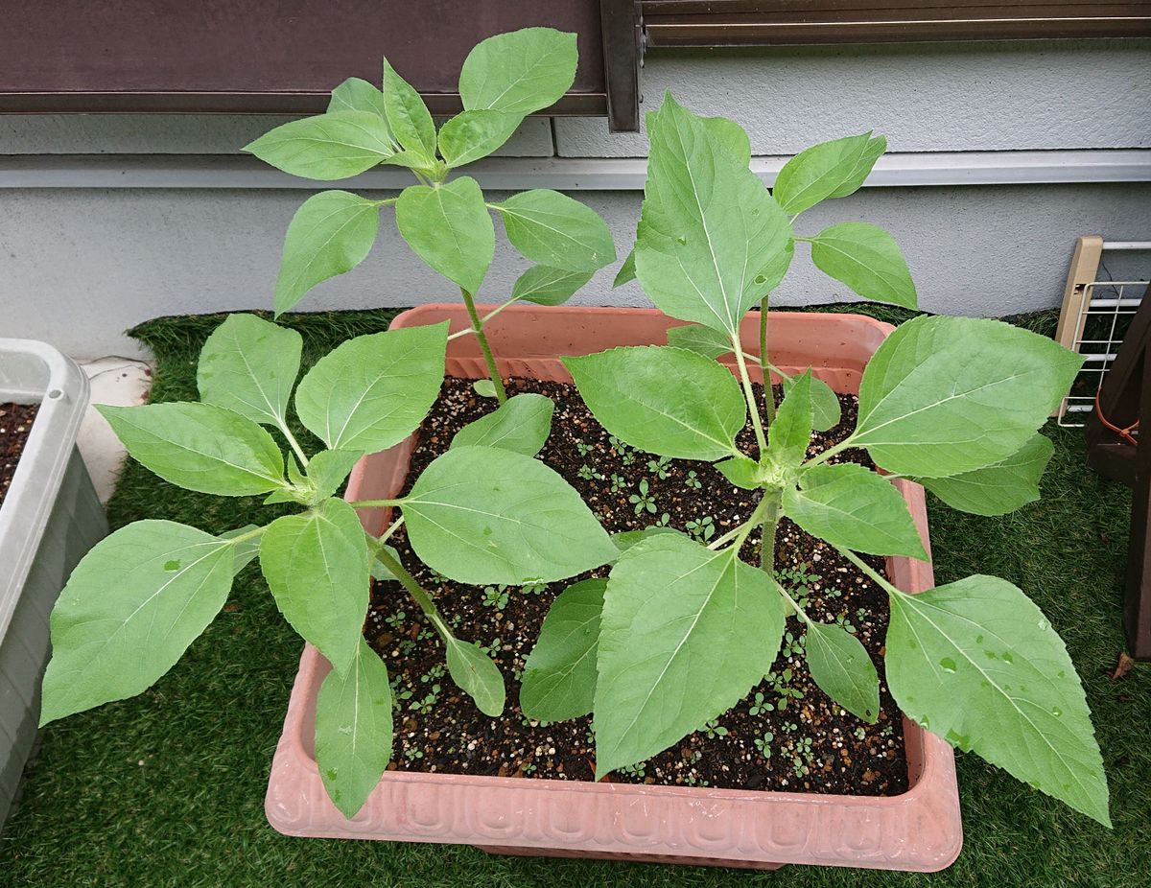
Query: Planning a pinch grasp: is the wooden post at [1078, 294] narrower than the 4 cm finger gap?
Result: yep
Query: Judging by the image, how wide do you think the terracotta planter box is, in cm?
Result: 42.0
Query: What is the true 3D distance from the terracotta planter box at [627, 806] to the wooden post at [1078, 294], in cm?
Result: 76.6
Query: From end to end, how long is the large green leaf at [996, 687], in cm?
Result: 17.0
